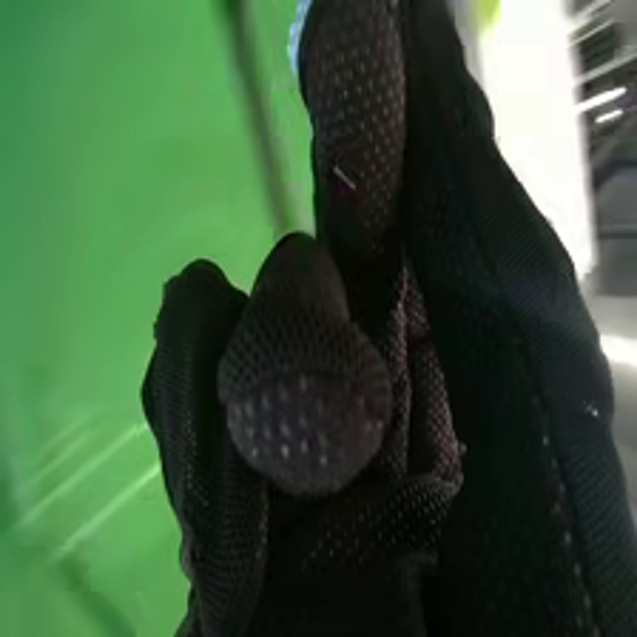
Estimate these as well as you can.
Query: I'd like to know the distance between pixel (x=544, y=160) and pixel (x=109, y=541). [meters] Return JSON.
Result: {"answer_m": 3.135}
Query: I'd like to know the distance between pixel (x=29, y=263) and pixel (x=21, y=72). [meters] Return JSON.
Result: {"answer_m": 0.284}
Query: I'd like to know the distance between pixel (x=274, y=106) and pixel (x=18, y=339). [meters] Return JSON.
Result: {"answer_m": 0.849}
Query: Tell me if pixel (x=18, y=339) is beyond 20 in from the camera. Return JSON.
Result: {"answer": true}
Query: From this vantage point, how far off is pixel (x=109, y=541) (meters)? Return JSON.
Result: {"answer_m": 1.034}
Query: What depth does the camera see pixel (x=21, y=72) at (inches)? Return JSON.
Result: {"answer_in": 33.1}
